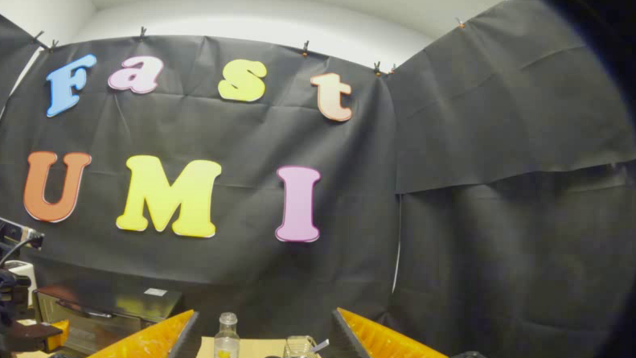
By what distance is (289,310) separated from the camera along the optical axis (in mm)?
841

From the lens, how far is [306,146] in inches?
41.89

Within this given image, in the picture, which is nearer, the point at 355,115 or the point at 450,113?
the point at 450,113

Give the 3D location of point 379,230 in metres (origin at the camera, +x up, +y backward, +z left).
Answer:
(-0.237, -1.063, -0.267)

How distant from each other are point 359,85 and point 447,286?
112.0 cm

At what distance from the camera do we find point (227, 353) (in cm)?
43.3

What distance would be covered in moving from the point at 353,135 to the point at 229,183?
58.3 cm

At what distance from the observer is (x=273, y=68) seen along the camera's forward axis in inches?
44.82

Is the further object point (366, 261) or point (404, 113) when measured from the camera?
point (404, 113)

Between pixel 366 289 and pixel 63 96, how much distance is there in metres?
1.611

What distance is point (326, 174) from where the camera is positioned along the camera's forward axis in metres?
1.038

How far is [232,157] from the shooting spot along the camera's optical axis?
92.8cm

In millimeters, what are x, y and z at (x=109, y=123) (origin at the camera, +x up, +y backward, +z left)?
(288, -748, 781)

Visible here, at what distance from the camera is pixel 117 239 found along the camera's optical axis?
66.0 cm

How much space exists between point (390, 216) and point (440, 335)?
0.605m

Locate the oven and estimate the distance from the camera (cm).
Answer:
(106, 318), 31.9 cm

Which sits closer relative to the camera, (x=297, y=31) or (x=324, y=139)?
(x=324, y=139)

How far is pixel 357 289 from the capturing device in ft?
3.154
